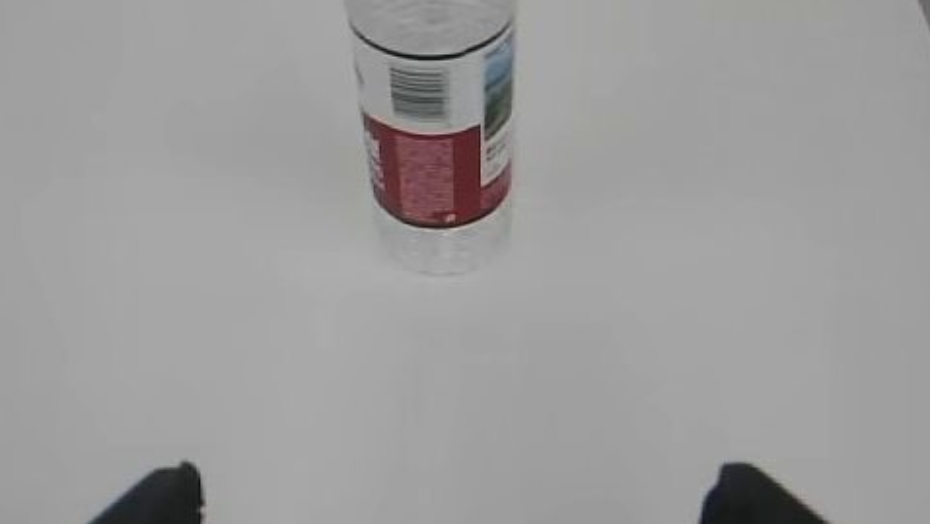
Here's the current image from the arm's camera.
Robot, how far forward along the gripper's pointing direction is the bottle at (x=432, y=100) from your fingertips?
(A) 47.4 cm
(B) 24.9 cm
B
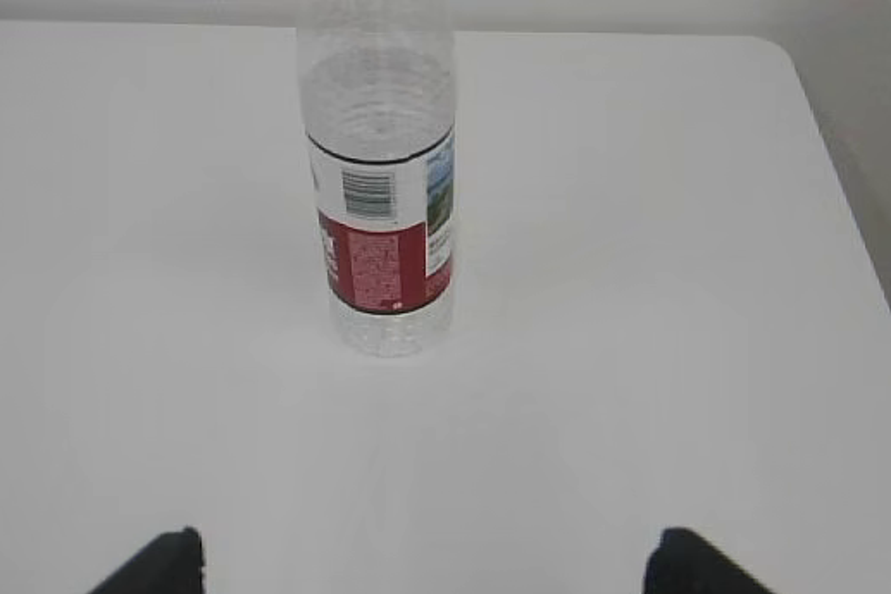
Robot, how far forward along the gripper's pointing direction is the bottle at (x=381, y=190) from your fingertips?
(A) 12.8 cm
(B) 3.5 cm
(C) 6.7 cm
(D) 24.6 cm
D
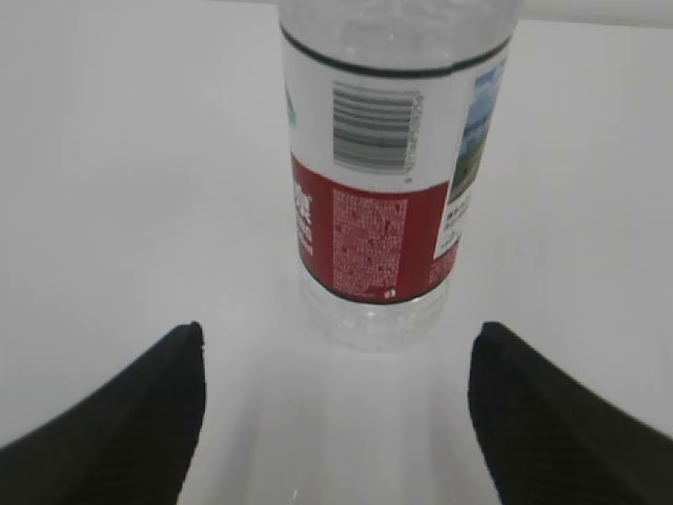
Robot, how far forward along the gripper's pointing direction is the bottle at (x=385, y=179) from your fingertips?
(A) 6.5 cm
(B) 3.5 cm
B
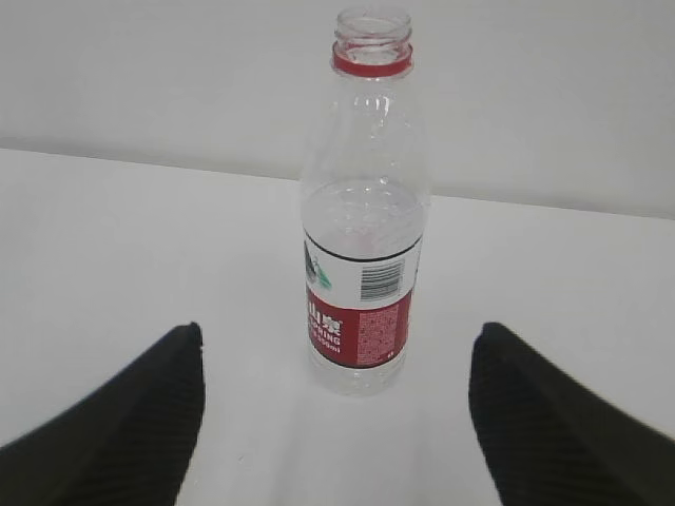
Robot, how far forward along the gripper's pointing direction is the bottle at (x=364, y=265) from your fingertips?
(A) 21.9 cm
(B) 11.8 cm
B
